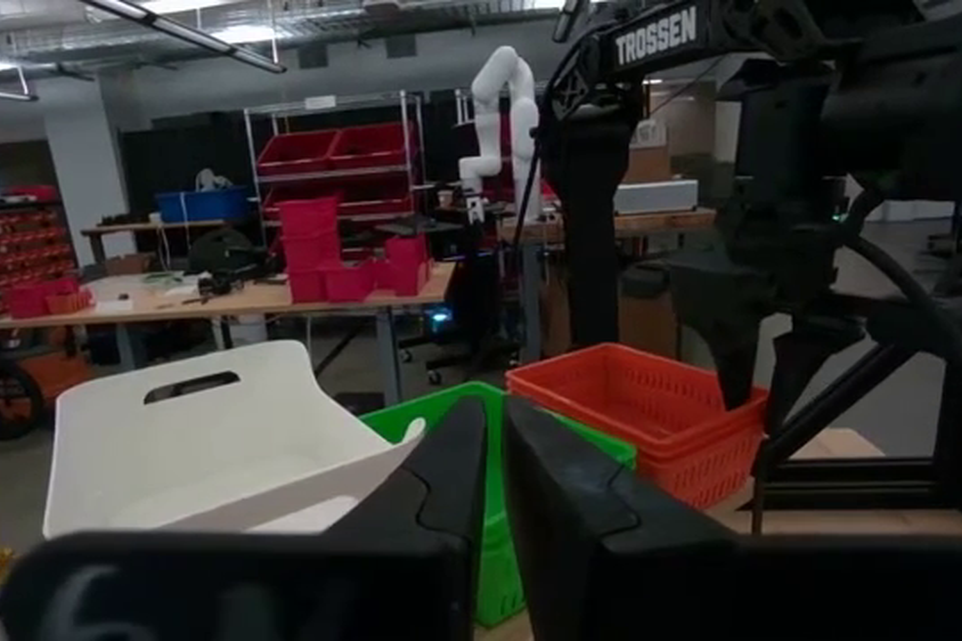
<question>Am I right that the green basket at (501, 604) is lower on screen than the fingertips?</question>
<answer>Yes.</answer>
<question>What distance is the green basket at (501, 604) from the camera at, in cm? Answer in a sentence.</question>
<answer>The green basket at (501, 604) has a depth from the camera of 29.1 cm.</answer>
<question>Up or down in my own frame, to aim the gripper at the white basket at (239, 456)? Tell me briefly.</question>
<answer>The gripper should go down.</answer>
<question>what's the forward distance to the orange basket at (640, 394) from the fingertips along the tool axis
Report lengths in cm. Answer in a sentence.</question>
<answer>Along the tool axis, the orange basket at (640, 394) sits beyond the tool tip by 32.3 cm.</answer>
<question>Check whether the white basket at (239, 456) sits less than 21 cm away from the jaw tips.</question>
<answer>No</answer>
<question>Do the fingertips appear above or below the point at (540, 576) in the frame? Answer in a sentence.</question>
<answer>The fingertips appear above the point at (540, 576) in the frame.</answer>
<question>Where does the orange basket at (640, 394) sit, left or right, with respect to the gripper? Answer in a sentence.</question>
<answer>With the gripper as reference, the orange basket at (640, 394) sits to the right.</answer>
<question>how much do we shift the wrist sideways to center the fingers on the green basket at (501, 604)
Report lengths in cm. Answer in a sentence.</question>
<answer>Relative to the jaws, the side-to-side position of the green basket at (501, 604) is 1.7 cm to the right.</answer>
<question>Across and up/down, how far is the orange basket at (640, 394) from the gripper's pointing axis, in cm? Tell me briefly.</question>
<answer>Go 14.5 cm to the right and 15.6 cm down.</answer>
